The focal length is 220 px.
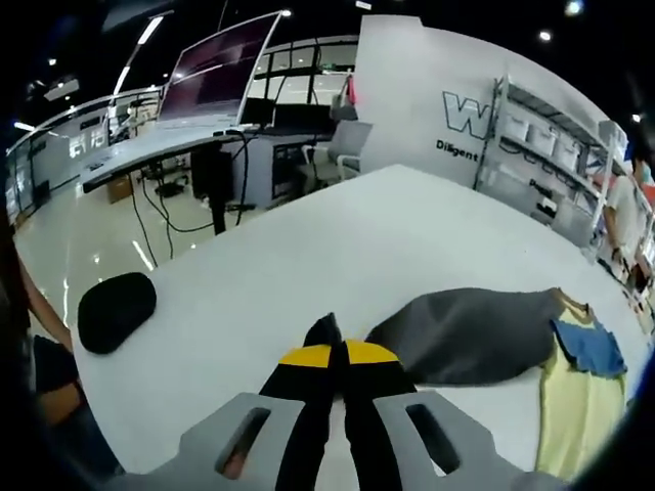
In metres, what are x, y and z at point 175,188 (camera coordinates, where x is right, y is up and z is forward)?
(-2.122, 0.750, 2.288)

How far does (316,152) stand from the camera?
206.3cm

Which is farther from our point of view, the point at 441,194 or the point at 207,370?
the point at 441,194

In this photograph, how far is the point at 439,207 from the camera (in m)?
0.49

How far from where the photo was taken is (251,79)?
0.24m

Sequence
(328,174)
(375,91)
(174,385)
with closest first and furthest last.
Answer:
(174,385) < (328,174) < (375,91)

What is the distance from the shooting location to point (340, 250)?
26.7 cm

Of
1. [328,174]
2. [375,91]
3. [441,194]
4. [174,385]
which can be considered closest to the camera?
[174,385]

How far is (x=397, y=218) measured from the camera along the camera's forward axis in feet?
1.25

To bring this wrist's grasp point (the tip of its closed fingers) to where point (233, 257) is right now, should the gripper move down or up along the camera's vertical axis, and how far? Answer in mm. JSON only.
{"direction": "up", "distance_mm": 36}

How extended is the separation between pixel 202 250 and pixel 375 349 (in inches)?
8.99

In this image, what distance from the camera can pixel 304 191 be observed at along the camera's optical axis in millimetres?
2417

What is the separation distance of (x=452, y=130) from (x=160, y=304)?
2.77m

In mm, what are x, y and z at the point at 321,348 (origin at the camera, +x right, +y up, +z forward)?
(-5, -49, 95)

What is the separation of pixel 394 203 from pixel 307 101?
3.54 metres

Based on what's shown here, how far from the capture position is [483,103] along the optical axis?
1.65 m

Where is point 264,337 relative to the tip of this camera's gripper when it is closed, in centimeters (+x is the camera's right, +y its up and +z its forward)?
(-5.0, -2.1, 2.6)

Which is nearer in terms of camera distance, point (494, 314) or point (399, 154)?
point (494, 314)

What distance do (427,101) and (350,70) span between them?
1.63 m

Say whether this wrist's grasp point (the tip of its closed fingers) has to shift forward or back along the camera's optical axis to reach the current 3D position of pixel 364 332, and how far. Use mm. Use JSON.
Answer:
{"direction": "forward", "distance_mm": 42}

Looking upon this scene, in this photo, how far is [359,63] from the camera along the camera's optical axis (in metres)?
1.98

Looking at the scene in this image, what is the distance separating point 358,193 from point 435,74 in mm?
2525

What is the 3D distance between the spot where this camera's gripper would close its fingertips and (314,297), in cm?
7.2

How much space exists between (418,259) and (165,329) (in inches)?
11.62

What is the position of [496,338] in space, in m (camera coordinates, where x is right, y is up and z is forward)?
(0.162, -0.092, 0.154)

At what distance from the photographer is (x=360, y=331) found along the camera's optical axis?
0.17 meters

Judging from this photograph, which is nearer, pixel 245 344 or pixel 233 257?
pixel 245 344
